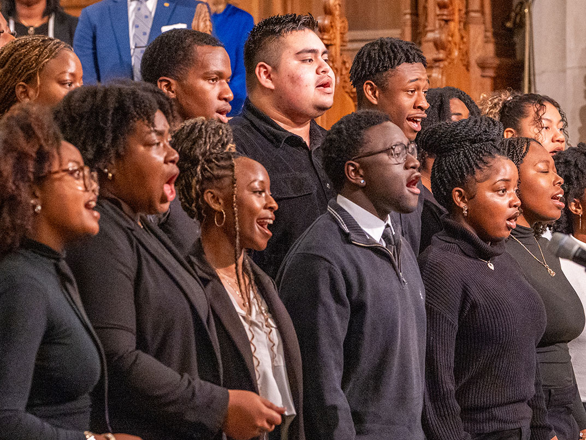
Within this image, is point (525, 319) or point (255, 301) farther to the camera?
point (525, 319)

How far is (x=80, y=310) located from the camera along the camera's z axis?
5.83m

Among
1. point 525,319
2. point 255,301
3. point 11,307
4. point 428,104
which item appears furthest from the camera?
point 428,104

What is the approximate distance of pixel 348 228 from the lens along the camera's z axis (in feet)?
24.9

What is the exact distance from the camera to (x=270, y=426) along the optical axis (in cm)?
633

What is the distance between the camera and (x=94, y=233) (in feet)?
19.5

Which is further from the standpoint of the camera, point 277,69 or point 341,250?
point 277,69

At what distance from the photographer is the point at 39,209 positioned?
19.2ft

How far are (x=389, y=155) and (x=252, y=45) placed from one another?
1.35 metres

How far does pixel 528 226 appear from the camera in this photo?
9433 millimetres

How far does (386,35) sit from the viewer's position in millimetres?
17393

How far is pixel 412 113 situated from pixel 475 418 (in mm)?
1585

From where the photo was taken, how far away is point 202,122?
7.18 meters

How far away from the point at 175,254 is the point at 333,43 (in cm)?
894

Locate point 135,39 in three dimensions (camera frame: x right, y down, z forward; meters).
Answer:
(-0.66, -0.76, 12.56)

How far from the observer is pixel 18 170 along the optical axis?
230 inches

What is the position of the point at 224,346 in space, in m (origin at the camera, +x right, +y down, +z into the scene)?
(-0.15, 0.28, 6.69)

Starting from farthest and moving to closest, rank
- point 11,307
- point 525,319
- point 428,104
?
point 428,104
point 525,319
point 11,307

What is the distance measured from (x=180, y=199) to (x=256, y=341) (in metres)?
0.43

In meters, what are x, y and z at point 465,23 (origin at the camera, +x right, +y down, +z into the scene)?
(1.00, -1.13, 17.34)

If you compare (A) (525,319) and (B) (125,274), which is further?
(A) (525,319)

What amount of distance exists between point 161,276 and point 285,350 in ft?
2.26

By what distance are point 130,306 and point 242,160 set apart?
0.92m
